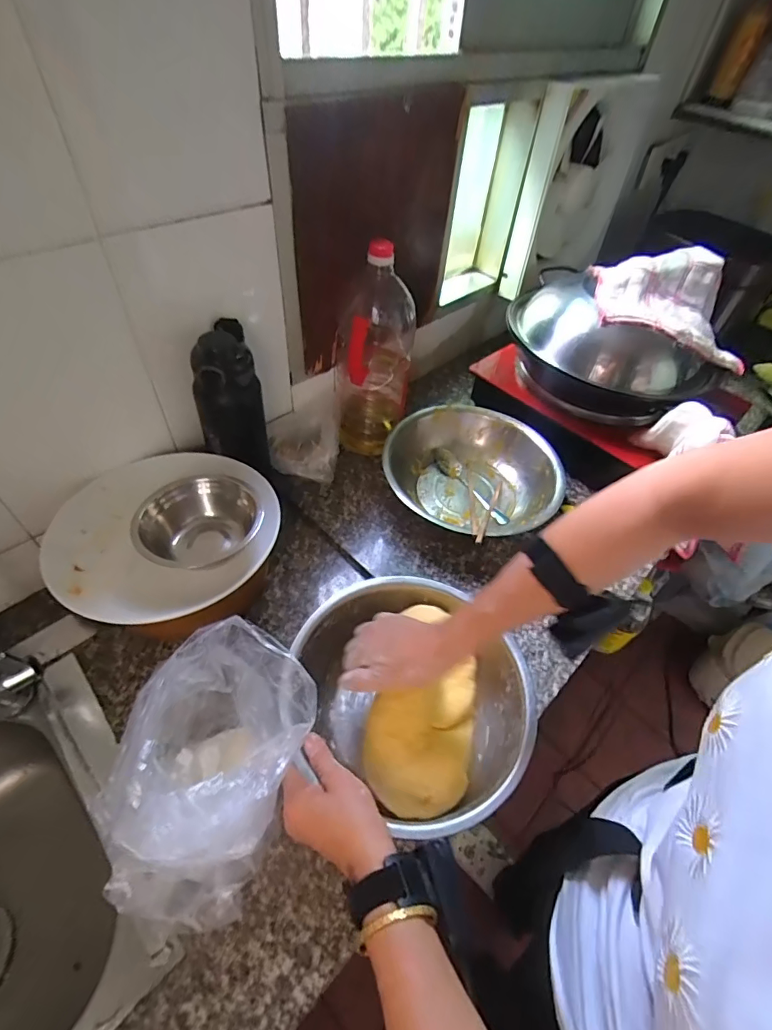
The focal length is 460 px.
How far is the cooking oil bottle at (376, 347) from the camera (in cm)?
73.3
